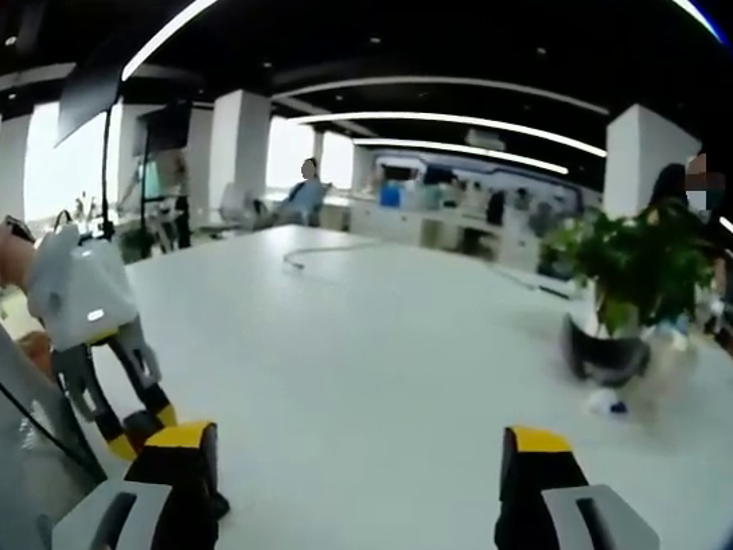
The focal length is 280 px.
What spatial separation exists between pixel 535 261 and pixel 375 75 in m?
2.87

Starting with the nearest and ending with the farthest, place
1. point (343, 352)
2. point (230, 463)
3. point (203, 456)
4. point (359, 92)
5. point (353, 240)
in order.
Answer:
1. point (203, 456)
2. point (230, 463)
3. point (343, 352)
4. point (353, 240)
5. point (359, 92)

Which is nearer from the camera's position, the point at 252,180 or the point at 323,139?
the point at 252,180

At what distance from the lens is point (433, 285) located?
27.84 inches

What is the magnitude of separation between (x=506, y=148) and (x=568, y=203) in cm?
155.6

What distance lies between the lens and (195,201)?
3.68 m

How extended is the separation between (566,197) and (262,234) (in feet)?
17.76

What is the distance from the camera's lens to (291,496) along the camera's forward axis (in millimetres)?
172

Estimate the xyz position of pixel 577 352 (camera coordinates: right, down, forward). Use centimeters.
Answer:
(32.6, 11.4, 33.8)

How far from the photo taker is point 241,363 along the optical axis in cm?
33.5

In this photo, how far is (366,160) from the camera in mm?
5233

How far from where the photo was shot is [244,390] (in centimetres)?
28.8

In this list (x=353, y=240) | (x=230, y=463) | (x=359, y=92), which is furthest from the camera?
(x=359, y=92)

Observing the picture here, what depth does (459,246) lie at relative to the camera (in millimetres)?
3668

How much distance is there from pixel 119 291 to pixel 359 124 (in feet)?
18.66

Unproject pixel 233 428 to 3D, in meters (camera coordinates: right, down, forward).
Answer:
(-0.132, 0.151, 0.232)

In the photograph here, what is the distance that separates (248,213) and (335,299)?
2.68m

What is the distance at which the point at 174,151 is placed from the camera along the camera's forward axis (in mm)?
1445

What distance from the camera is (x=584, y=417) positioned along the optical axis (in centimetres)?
26.3

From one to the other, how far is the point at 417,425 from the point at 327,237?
3.133ft

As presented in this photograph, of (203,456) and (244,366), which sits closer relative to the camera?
(203,456)

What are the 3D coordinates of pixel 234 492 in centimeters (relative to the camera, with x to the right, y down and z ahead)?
(-10.6, 17.6, 16.3)

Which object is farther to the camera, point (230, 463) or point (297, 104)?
point (297, 104)
